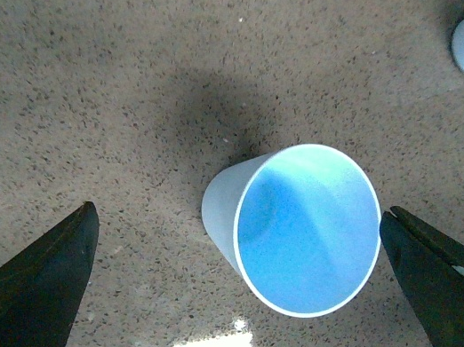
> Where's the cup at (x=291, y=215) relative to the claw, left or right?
right
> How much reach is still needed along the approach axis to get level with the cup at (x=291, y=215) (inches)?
3.5 in
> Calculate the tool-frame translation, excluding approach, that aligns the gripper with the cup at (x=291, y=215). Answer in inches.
1.7 in right, 3.1 in down
